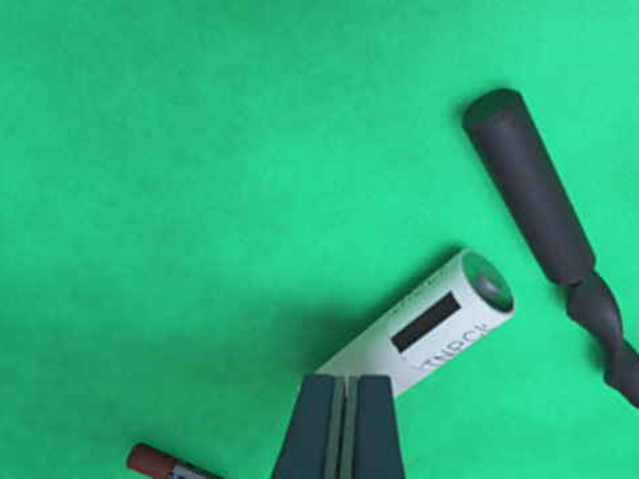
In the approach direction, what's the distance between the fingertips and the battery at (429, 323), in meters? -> approx. 0.014 meters
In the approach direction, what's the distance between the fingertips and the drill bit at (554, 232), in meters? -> approx. 0.017 meters
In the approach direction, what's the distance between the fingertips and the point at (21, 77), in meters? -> approx. 0.031 meters
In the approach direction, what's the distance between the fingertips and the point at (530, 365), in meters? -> approx. 0.030 meters
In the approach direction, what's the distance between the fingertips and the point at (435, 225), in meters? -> approx. 0.030 meters
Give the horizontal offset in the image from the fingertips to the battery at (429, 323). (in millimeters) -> right: 17 millimeters
